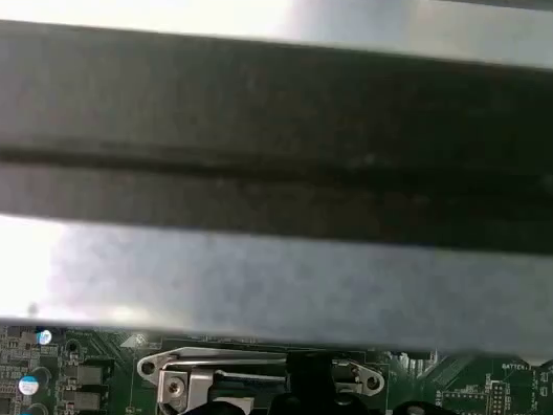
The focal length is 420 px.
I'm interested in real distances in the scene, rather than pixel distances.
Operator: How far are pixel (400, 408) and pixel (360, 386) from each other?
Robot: Approx. 64 mm
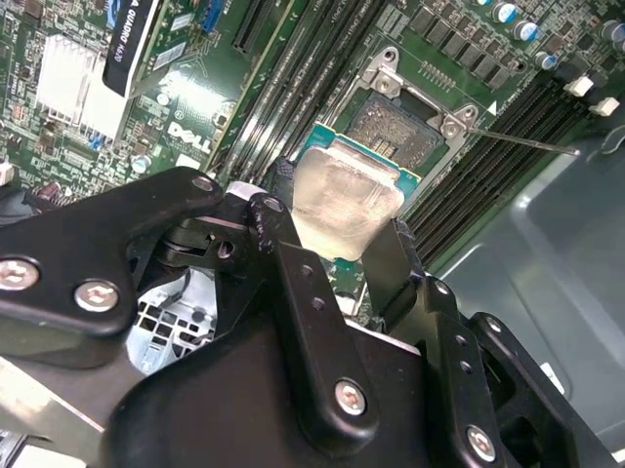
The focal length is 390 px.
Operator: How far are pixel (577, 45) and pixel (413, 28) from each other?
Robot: Approx. 84 mm
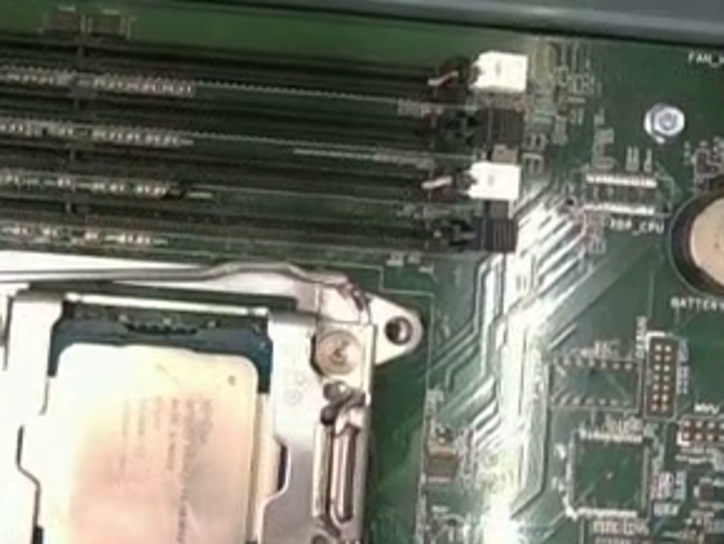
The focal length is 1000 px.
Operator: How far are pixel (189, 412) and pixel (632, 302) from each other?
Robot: Approx. 93 mm
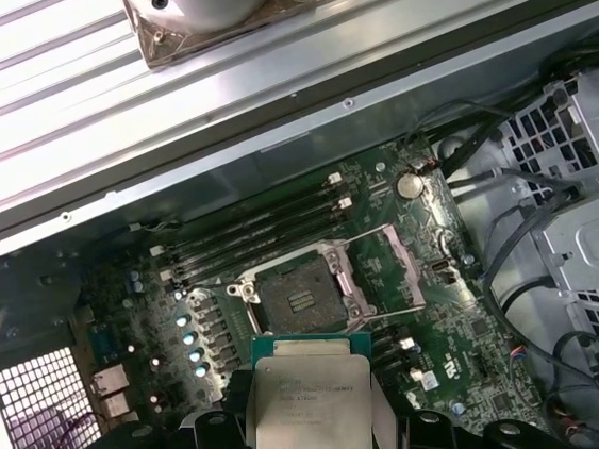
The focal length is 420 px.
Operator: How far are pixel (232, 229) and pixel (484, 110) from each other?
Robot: Approx. 214 mm
